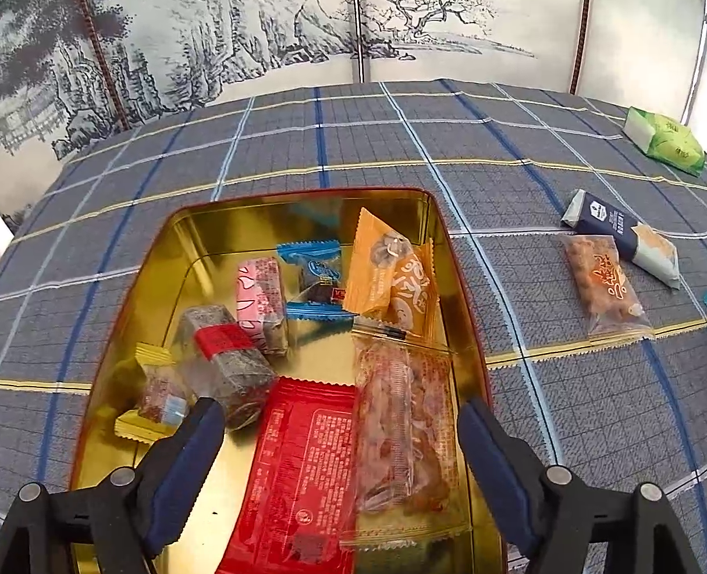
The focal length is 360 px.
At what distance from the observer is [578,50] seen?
555mm

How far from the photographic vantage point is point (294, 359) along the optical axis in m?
0.20

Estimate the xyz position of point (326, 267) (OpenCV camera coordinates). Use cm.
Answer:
(-1.6, -1.2, 21.5)

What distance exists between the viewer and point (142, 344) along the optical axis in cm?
17.7

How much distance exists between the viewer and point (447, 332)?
0.19m

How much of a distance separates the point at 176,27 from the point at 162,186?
0.41m

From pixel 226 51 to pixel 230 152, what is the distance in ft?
1.13

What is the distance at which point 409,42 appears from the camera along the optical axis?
58.2 cm

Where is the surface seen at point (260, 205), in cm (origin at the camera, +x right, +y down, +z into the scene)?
(-6.0, -5.3, 22.4)

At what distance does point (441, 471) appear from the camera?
133 mm

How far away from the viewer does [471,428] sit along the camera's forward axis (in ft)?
0.31

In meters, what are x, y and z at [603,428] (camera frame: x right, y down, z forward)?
(0.144, 0.078, 0.156)

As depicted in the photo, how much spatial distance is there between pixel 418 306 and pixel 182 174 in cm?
31.5

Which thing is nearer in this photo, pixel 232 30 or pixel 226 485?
pixel 226 485

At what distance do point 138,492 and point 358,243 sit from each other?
164 mm

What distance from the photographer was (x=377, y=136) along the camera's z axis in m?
0.38

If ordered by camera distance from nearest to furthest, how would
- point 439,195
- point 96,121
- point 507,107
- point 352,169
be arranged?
point 439,195 < point 352,169 < point 507,107 < point 96,121

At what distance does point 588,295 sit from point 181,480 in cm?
24.7

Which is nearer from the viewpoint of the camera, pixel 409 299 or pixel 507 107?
pixel 409 299

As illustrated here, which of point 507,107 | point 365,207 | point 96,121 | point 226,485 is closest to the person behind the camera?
point 226,485

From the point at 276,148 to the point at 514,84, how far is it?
58.7 cm

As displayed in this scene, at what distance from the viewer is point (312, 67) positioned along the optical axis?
0.60m

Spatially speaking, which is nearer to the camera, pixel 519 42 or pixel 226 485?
pixel 226 485
